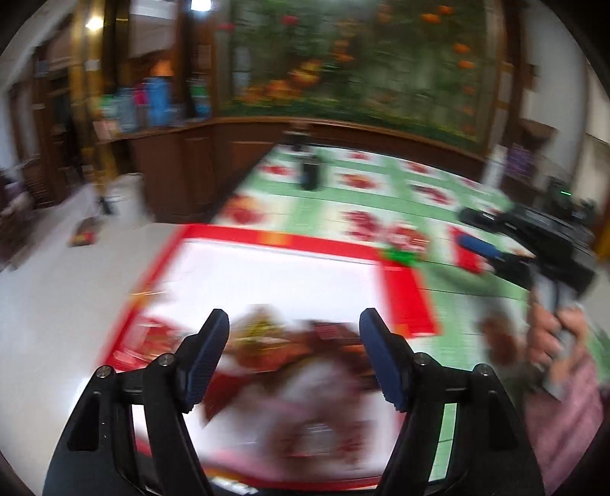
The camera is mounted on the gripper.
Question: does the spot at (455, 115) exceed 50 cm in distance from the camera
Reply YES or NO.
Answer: YES

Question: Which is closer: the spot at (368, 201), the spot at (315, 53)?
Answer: spot at (368, 201)

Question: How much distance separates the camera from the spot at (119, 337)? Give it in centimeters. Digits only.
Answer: 17.0

